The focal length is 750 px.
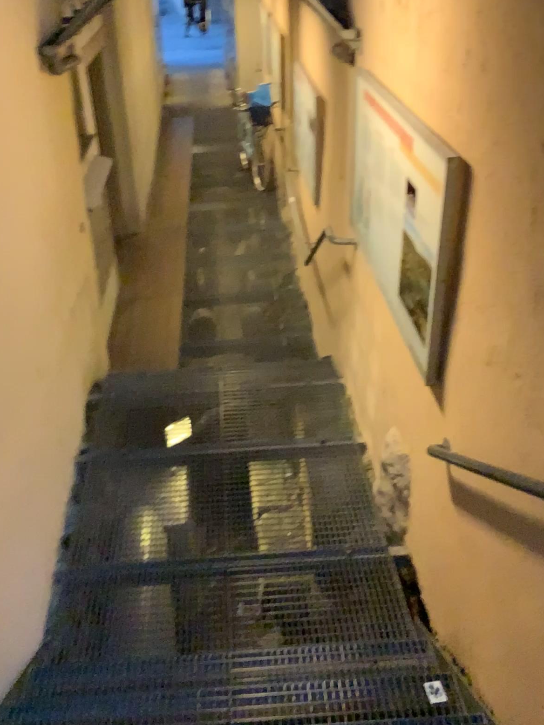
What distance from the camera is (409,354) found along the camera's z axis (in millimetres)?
3348

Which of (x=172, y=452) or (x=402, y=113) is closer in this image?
(x=402, y=113)

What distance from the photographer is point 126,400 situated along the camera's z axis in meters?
4.90

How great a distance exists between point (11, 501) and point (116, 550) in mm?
787

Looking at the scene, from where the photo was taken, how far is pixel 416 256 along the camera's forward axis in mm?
3136

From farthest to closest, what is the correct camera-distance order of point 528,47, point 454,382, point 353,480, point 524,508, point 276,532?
point 353,480 > point 276,532 > point 454,382 > point 524,508 > point 528,47

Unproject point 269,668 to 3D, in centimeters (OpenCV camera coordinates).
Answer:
(-1, 118, 288)

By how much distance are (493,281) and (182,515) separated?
89.7 inches

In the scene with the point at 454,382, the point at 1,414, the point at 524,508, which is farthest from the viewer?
the point at 1,414

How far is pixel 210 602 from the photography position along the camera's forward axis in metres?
3.44

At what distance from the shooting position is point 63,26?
13.1ft

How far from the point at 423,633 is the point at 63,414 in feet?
7.43

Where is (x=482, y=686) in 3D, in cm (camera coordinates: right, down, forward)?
(69, 106, 247)

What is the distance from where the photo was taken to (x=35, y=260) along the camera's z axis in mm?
3792

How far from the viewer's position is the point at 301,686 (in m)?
2.74

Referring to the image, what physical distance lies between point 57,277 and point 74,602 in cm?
180

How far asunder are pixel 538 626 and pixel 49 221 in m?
3.20

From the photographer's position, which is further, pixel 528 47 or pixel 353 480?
pixel 353 480

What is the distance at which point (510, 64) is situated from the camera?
2083 millimetres

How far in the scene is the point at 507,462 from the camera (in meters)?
2.29

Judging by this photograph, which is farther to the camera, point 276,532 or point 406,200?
point 276,532

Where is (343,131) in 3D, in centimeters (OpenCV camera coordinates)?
(45, -146, 473)

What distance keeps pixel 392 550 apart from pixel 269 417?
1305 mm
